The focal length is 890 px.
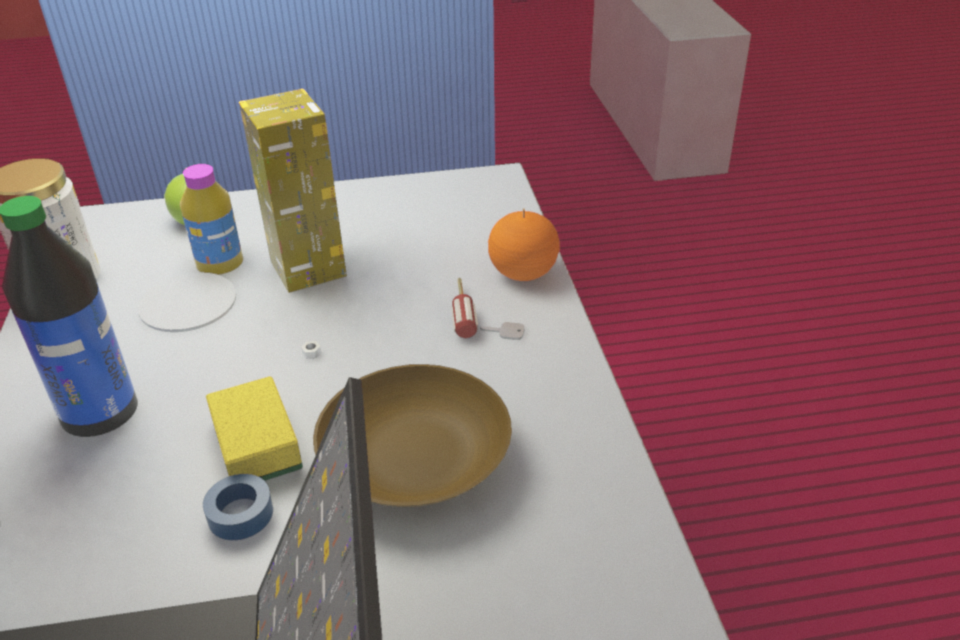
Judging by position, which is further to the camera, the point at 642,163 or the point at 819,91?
the point at 819,91

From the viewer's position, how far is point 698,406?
5.549ft

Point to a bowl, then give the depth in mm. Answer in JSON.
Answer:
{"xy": [427, 433], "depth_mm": 773}

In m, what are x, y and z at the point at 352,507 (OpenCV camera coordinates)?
(-0.066, 0.097, 0.460)

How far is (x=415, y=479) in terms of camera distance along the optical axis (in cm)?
73.2

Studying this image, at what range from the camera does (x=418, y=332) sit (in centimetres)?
89.1

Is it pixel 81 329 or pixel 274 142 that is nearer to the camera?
pixel 81 329

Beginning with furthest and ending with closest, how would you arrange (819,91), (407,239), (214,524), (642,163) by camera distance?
(819,91) → (642,163) → (407,239) → (214,524)

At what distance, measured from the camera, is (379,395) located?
0.793 metres

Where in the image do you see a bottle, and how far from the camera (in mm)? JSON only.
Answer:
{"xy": [65, 324], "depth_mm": 713}

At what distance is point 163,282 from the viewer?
0.962 m

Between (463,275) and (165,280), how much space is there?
32.2 centimetres

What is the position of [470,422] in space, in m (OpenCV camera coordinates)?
(-0.008, 0.089, 0.775)

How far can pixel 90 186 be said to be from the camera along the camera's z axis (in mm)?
2417

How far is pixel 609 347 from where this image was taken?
72.23 inches

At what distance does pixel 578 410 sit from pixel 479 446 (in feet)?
0.336

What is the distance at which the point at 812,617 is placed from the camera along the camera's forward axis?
1329 mm

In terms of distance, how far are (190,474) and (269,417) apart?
0.264ft

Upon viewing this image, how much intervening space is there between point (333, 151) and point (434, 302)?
1.788 ft
